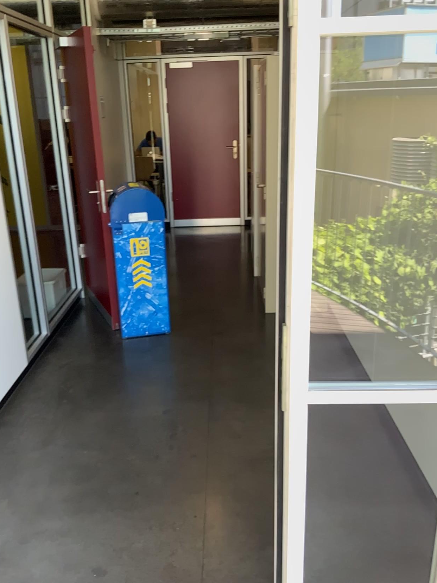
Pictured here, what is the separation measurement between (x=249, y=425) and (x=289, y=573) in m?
1.49

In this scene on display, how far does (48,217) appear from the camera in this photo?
15.6ft

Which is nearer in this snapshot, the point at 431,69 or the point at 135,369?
the point at 431,69

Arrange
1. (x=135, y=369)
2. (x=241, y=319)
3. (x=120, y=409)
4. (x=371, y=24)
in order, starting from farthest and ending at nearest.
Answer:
(x=241, y=319) > (x=135, y=369) > (x=120, y=409) > (x=371, y=24)

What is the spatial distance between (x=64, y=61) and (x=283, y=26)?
3.86 metres

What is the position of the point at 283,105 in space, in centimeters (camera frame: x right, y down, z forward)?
(13, -38, 115)

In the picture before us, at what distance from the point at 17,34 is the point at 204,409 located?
8.38ft

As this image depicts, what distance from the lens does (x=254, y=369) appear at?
3541 mm

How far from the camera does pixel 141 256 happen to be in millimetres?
3943

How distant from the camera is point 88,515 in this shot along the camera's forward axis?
7.59 feet

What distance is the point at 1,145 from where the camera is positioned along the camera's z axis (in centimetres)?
323

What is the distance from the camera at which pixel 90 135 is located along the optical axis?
12.4 ft

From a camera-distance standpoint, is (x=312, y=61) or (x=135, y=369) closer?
(x=312, y=61)

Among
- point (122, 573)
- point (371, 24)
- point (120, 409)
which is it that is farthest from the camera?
point (120, 409)

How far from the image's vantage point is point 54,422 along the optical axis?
9.85 ft

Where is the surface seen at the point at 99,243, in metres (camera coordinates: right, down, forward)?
(-0.91, -0.37, 4.28)

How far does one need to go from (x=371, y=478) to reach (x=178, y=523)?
2.80 ft

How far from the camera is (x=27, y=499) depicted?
2.41 meters

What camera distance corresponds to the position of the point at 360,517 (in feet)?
7.27

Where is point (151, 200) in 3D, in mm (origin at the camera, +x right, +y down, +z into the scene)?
(-463, -628, 3925)

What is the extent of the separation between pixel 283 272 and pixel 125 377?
2476 mm

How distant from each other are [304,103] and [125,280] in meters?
3.06

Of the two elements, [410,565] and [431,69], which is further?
[431,69]
